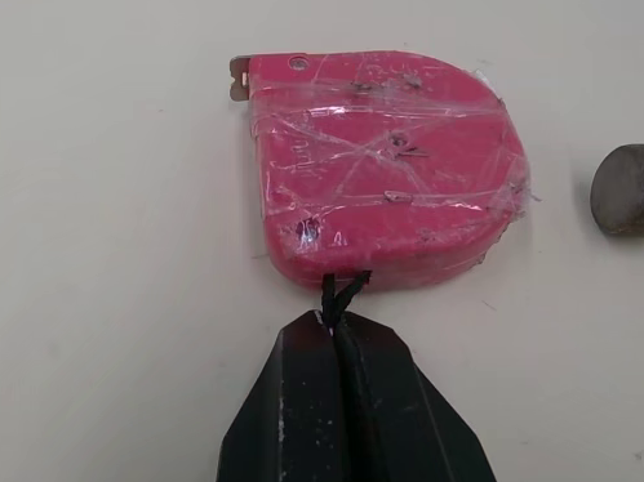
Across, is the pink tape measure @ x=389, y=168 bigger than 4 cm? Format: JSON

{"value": true}

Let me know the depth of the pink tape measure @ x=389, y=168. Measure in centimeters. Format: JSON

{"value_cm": 10.5}

